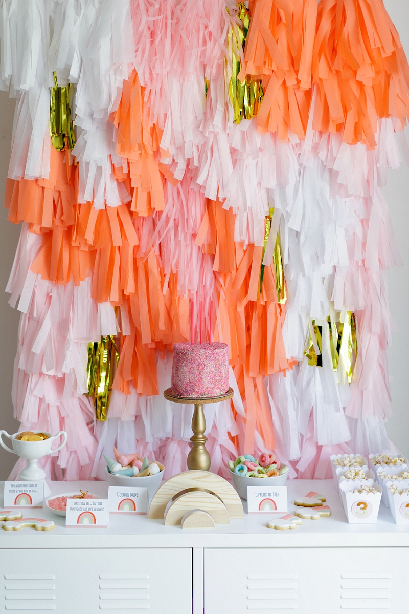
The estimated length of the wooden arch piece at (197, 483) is 0.2m.
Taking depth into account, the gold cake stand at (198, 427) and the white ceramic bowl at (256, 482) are 0.2m apart.
